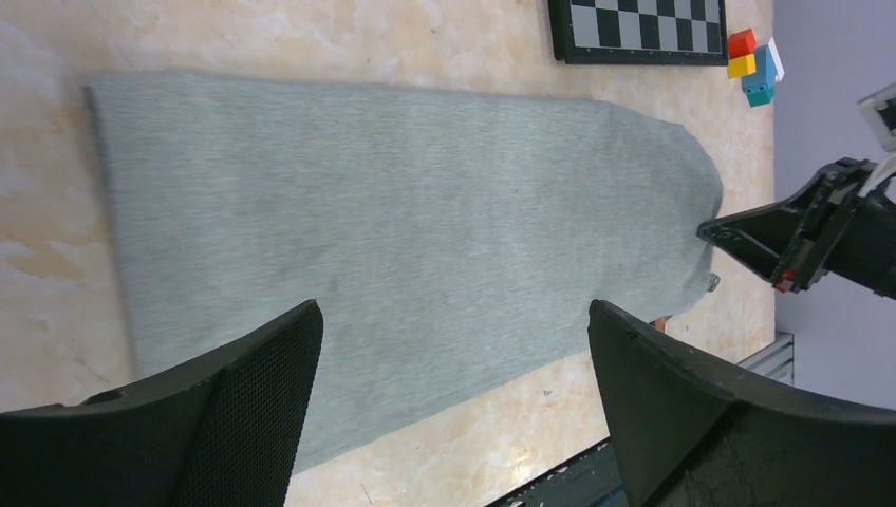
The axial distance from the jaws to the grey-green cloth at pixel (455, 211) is eighteen centimetres.
